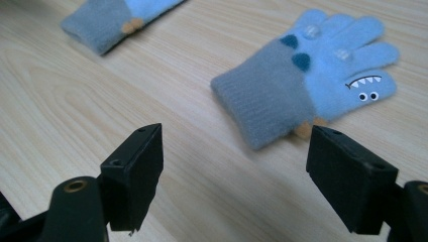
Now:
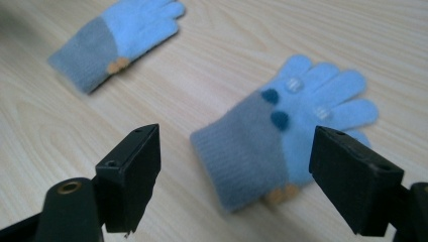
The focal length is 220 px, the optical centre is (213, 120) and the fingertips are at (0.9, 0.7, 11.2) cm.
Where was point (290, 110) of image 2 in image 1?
[310, 53]
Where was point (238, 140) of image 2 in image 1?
[261, 81]
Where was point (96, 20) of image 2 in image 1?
out of view
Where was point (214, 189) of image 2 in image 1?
[240, 124]
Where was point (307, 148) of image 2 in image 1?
[331, 85]
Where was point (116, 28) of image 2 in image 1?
out of view
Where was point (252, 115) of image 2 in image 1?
[273, 59]
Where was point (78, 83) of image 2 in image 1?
[93, 41]
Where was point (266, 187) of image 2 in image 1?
[295, 120]
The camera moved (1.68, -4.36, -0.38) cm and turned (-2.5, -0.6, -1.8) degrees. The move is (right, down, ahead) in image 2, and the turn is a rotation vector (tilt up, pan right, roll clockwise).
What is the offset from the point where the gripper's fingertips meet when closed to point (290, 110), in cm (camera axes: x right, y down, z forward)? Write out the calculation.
Same point in image 1: (310, 53)
Lens distortion: small
Without the rotation = (310, 53) rotated by (2.5, 0.6, 1.8) degrees = (316, 45)
Disparity in y = 45 − 110 = -65 px
Pixels from centre = 45 − 120 = -75 px
Depth = (focal length × move down − pixels from centre × move ahead) ÷ disparity = (220 × (-4.36) − (-75) × (-0.38)) ÷ (-65) = (-959.2 − 28.5) ÷ (-65) = -987.7 ÷ (-65) = 15.2 cm
Right of the camera = (x − centre x) × depth ÷ focal length = (290 − 213) × 15.2 ÷ 220 = 5.3 cm
Down from the camera = (y − centre y) × depth ÷ focal length = (110 − 120) × 15.2 ÷ 220 = -0.7 cm
Offset = (right, down, depth) − fingertips = (5.3, -0.7, 15.2) − (0.9, 0.7, 11.2) = (4.4, -1.4, 4.0) cm
Would closing now pinch that exact spot? no
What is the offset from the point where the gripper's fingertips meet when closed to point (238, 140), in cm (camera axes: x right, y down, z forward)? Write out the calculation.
Same point in image 1: (261, 81)
Lens distortion: small
Without the rotation = (261, 81) rotated by (2.5, 0.6, 1.8) degrees = (265, 72)
Disparity in y = 72 − 140 = -68 px
Pixels from centre = 72 − 120 = -48 px
Depth = (focal length × move down − pixels from centre × move ahead) ÷ disparity = (220 × (-4.36) − (-48) × (-0.38)) ÷ (-68) = (-959.2 − 18.24) ÷ (-68) = -977.44 ÷ (-68) = 14.4 cm
Right of the camera = (x − centre x) × depth ÷ focal length = (238 − 213) × 14.4 ÷ 220 = 1.6 cm
Down from the camera = (y − centre y) × depth ÷ focal length = (140 − 120) × 14.4 ÷ 220 = 1.3 cm
Offset = (right, down, depth) − fingertips = (1.6, 1.3, 14.4) − (0.9, 0.7, 11.2) = (0.7, 0.6, 3.2) cm
Would closing now pinch that exact spot? no
